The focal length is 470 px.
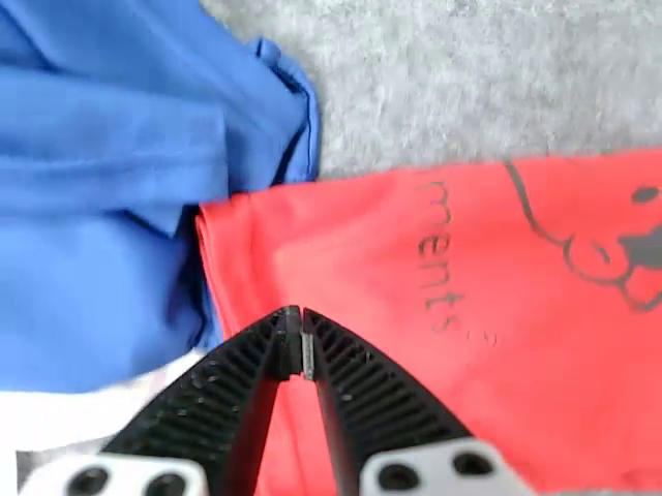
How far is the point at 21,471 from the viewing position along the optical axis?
20.4cm

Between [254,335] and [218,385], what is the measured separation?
0.021 meters

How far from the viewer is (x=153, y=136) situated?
155mm

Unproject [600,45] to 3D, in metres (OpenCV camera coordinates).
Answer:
(0.109, -0.076, 0.183)

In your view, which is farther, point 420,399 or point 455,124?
point 455,124

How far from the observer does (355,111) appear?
0.188m

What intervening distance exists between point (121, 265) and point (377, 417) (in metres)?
0.107

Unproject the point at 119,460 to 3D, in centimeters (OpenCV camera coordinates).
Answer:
(-3.1, 3.4, 7.2)

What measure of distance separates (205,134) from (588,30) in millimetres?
152

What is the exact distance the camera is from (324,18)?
18.5cm

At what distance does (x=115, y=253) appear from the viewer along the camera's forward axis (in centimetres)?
15.6

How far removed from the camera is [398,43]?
0.184 meters

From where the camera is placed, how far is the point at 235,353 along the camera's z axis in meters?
0.104

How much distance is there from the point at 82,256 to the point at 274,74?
9.7 centimetres

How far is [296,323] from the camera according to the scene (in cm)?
12.1
